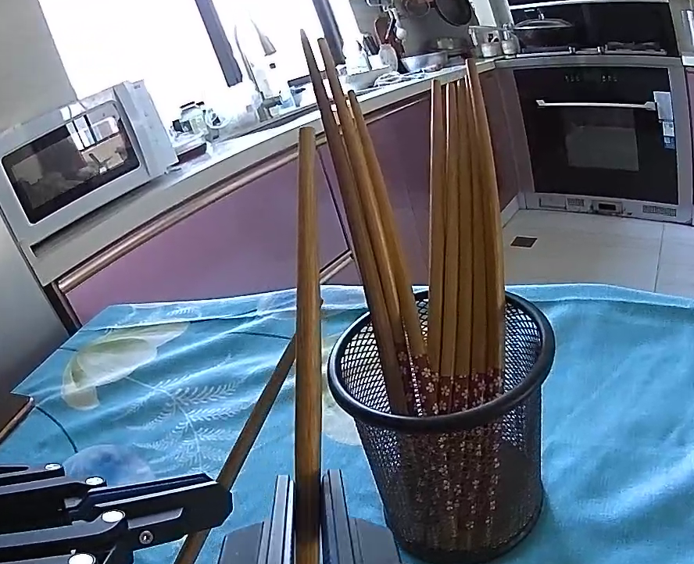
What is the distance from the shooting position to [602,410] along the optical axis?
0.801 feet

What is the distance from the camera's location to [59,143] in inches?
33.92

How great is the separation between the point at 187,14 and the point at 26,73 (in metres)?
0.77

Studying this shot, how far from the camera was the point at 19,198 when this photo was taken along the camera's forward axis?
2.701 feet

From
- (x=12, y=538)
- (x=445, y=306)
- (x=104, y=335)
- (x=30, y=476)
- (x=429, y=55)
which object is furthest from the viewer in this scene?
(x=429, y=55)

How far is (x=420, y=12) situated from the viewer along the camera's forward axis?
2.47 m

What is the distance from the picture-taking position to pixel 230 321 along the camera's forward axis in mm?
459

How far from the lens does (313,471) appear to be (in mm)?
109

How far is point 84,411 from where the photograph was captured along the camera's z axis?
391 millimetres

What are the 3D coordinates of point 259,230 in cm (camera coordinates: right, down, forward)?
(-19.7, -12.0, 108.7)

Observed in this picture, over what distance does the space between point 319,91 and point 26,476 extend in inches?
8.08

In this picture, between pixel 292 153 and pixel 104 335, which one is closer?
pixel 104 335

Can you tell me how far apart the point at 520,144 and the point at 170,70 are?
5.394ft

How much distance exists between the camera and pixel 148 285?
0.87m

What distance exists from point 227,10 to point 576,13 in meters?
1.70

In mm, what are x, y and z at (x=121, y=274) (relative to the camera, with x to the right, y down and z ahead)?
(-414, -25, 822)

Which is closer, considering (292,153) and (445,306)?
(445,306)

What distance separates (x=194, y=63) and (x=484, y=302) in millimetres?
1851

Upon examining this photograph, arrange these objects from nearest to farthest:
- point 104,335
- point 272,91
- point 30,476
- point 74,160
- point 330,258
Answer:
point 30,476 → point 104,335 → point 74,160 → point 330,258 → point 272,91

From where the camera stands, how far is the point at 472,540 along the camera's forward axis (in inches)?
7.15

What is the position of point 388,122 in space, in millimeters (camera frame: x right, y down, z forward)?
(138, -513, 1472)

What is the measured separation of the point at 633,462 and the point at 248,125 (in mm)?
1668

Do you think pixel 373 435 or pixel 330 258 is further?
pixel 330 258
